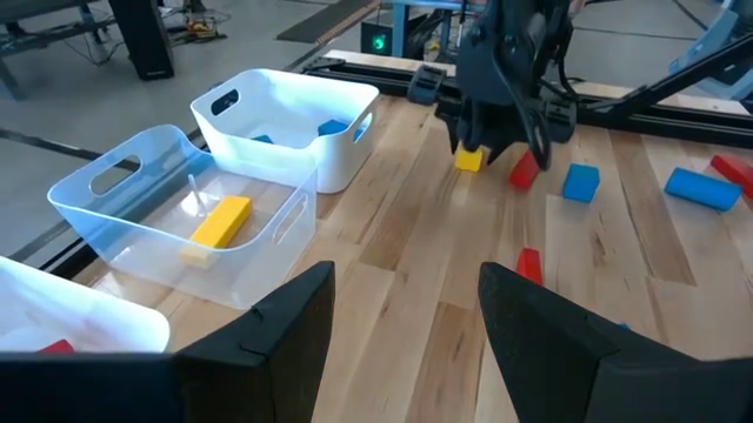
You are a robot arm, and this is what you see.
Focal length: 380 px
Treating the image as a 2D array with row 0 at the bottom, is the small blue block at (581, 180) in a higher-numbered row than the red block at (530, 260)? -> yes
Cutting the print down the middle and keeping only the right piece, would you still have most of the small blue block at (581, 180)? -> yes
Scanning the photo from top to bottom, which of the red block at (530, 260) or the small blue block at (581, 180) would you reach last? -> the red block
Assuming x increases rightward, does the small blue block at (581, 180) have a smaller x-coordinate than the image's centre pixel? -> no
